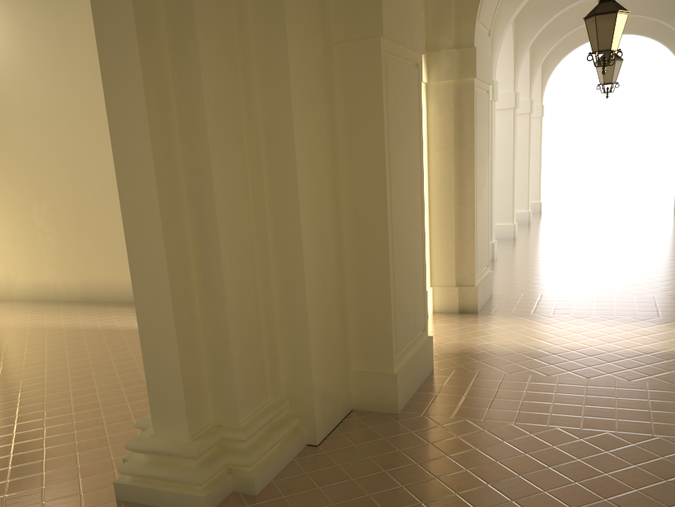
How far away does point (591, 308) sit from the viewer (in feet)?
34.7

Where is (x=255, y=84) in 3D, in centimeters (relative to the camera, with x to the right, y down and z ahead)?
(-67, -136, 559)

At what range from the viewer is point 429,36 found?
10.4 m

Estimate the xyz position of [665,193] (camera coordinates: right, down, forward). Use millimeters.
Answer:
(15129, -2676, 31447)

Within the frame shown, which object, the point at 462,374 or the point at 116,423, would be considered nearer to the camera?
the point at 116,423

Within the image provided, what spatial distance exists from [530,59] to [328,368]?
18592mm

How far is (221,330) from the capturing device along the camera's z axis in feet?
17.1

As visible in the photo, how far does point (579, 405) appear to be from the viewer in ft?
21.5

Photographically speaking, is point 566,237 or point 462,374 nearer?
point 462,374

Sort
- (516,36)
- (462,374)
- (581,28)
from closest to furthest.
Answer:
(462,374)
(516,36)
(581,28)

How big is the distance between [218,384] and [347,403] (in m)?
1.80

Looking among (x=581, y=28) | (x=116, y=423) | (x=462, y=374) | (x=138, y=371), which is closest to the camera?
(x=116, y=423)

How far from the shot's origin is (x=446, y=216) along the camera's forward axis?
10.7 m

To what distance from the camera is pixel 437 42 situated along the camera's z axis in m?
10.3

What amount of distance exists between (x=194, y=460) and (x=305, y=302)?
1.66 metres

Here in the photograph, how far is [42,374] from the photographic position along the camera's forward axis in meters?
8.75

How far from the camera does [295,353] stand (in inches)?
231

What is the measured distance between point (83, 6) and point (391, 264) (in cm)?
928

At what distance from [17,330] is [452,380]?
26.5ft

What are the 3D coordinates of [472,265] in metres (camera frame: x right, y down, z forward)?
(2.17, 0.20, 10.71)

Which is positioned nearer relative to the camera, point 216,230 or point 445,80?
point 216,230

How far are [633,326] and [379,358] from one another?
4.64 m

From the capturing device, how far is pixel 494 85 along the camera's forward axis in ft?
50.0
